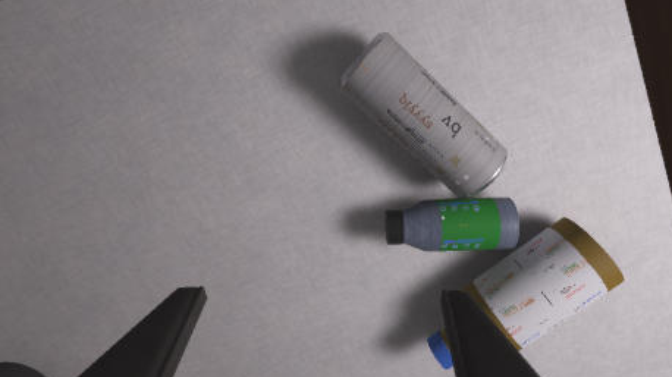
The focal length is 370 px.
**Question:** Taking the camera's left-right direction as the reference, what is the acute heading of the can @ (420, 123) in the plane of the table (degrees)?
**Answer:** 41 deg

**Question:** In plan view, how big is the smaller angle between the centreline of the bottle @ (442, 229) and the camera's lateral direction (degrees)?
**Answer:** 3 deg

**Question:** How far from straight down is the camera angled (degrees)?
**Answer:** 15 deg

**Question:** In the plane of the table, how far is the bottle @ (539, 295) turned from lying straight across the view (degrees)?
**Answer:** 40 deg

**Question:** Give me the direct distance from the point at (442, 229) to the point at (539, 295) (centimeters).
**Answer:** 9 centimetres

